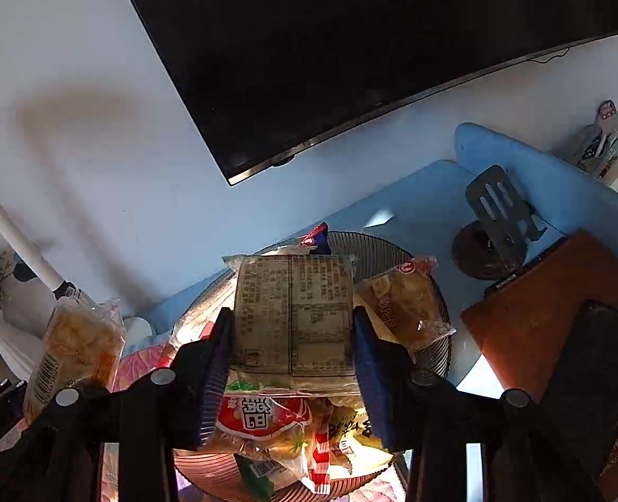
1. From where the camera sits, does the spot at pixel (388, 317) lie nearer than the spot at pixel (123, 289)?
yes
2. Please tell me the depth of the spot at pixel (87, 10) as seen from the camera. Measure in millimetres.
approx. 250 mm
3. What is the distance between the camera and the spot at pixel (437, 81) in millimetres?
approx. 329 mm
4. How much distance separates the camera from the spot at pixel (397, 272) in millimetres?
approx. 236 mm
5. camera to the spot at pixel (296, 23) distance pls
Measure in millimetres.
approx. 262 mm
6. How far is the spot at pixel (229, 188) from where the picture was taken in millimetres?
approx. 445 mm
